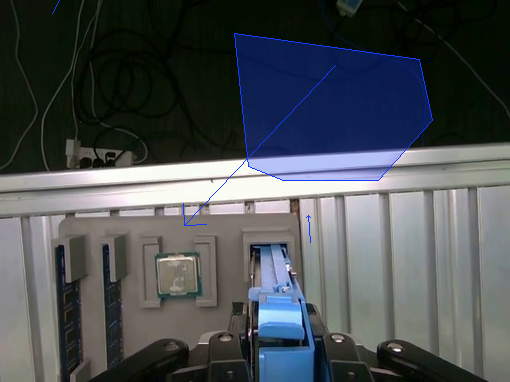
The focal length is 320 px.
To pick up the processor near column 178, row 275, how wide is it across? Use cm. 3.5cm.
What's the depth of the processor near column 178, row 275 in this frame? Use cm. 26.0cm.
